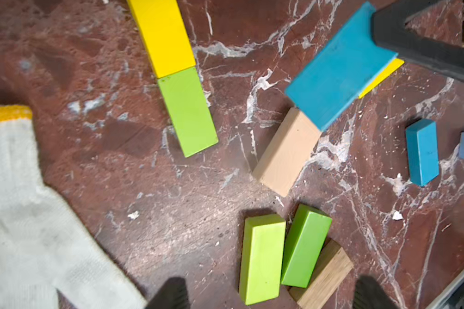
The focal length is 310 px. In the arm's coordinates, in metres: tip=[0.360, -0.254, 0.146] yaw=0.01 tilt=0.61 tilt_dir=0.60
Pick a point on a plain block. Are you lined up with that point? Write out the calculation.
Plain block: pixel (311, 225)
Spot straight below the gripper: (172, 170)
Gap right in the picture ≈ 0.106 m
Gap up in the picture ≈ -0.057 m
Picture right, in the arm's axes = (cos(yaw), sin(yaw)) = (cos(0.01), sin(0.01)) = (1.000, 0.010)
Picture up, in the arm's axes = (-sin(yaw), cos(yaw)) = (-0.010, 1.000)
Move = gap right · picture right + gap up · picture up = 0.106 · (1.000, 0.010) + (-0.057) · (-0.010, 1.000) = (0.107, -0.056) m
Goal = tip + move = (0.360, -0.254) + (0.107, -0.056) = (0.467, -0.310) m
Length of the move = √(0.107² + (-0.056)²) = 0.121 m
Lined up (within 0.02 m)? 0.121 ≥ 0.02, so no
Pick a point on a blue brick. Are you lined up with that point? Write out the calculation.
Blue brick: pixel (422, 130)
Spot straight below the gripper: (172, 170)
Gap right in the picture ≈ 0.241 m
Gap up in the picture ≈ 0.004 m
Picture right, in the arm's axes = (cos(yaw), sin(yaw)) = (cos(0.01), sin(0.01)) = (1.000, 0.010)
Picture up, in the arm's axes = (-sin(yaw), cos(yaw)) = (-0.010, 1.000)
Move = gap right · picture right + gap up · picture up = 0.241 · (1.000, 0.010) + 0.004 · (-0.010, 1.000) = (0.241, 0.006) m
Goal = tip + move = (0.360, -0.254) + (0.241, 0.006) = (0.601, -0.248) m
Length of the move = √(0.241² + 0.006²) = 0.241 m
Lined up (within 0.02 m)? 0.241 ≥ 0.02, so no
